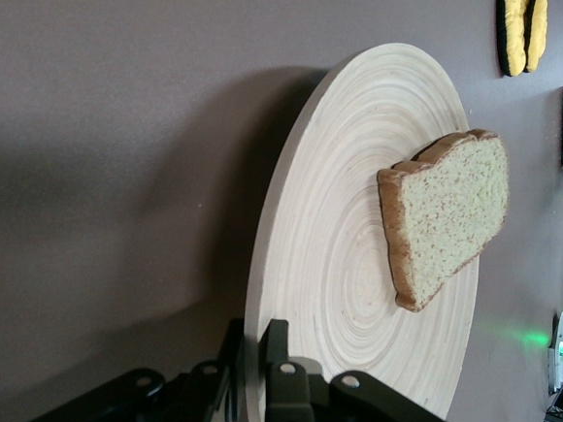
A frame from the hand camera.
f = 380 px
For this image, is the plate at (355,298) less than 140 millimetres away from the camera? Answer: No.
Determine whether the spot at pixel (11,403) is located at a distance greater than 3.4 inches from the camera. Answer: Yes.
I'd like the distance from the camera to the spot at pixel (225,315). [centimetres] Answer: 19.3 centimetres or so.
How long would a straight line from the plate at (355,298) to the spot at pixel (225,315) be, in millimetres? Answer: Around 98 millimetres.
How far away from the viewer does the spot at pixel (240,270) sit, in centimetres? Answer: The camera is 19.9 centimetres from the spot at pixel (240,270).
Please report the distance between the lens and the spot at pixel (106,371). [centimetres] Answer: I'd estimate 15.0 centimetres.
